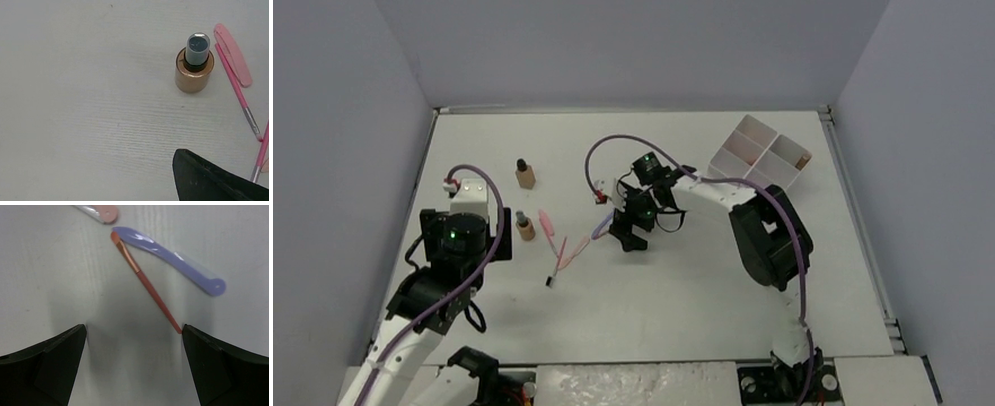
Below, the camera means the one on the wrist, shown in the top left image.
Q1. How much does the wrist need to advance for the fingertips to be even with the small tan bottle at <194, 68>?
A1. ~13.4 centimeters

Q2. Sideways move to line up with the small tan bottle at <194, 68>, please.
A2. 9.7 centimeters right

